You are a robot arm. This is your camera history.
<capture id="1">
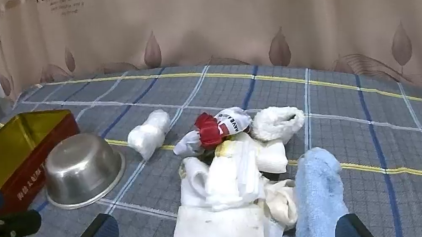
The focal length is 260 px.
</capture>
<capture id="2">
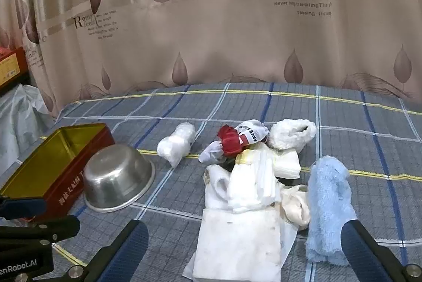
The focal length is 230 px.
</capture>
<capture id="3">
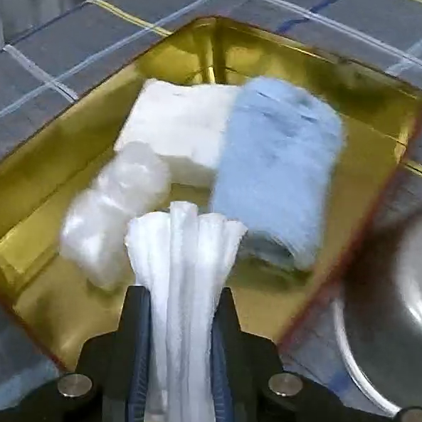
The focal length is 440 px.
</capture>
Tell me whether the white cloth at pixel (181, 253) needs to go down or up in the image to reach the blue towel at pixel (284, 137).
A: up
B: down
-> A: up
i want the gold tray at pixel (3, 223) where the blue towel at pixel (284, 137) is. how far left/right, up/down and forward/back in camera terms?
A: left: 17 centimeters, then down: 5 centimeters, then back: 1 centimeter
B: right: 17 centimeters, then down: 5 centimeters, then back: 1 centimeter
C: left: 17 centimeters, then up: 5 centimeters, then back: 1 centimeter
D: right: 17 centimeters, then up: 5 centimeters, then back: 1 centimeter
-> D: right: 17 centimeters, then up: 5 centimeters, then back: 1 centimeter
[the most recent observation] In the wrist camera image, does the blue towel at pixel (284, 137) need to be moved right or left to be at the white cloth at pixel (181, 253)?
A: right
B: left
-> B: left
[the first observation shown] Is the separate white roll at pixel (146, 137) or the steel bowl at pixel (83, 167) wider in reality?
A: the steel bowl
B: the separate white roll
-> A: the steel bowl
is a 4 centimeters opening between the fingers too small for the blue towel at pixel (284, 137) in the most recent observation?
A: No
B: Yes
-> B: Yes
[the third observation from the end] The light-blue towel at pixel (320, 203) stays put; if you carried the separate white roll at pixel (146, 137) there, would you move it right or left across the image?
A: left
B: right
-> B: right
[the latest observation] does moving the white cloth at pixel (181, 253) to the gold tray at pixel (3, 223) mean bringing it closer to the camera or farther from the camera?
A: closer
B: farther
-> B: farther
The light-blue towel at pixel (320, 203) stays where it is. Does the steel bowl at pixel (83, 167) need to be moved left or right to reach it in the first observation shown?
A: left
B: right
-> B: right
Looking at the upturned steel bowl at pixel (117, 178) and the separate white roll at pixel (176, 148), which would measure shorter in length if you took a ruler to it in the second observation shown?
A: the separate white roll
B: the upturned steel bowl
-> A: the separate white roll
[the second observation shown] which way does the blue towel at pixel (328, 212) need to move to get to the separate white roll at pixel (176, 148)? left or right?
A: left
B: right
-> A: left
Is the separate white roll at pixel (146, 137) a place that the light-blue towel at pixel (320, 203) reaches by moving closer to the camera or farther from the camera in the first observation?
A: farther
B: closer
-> A: farther
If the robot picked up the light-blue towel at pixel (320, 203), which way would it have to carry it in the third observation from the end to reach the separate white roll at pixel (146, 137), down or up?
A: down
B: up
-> B: up
